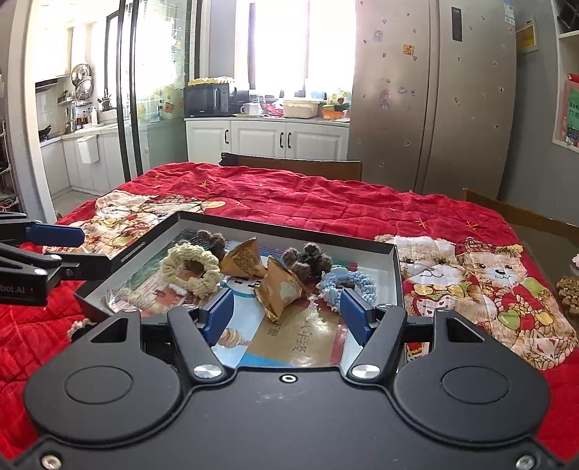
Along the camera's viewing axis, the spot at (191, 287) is 0.28 meters out.
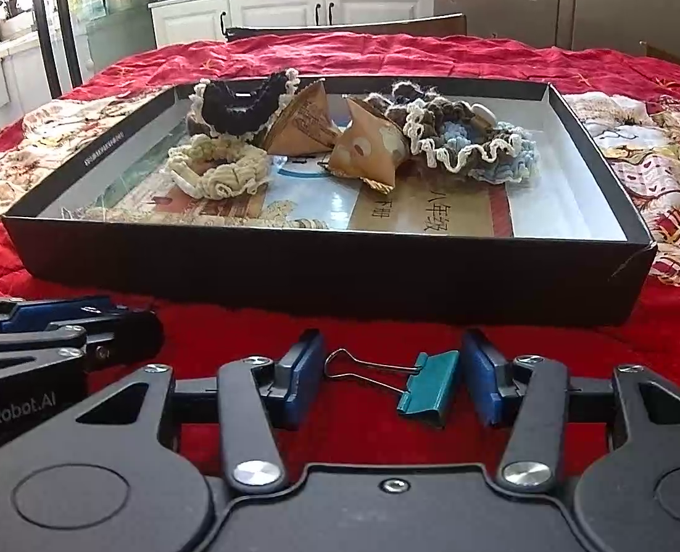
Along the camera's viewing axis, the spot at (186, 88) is 0.37 meters out.
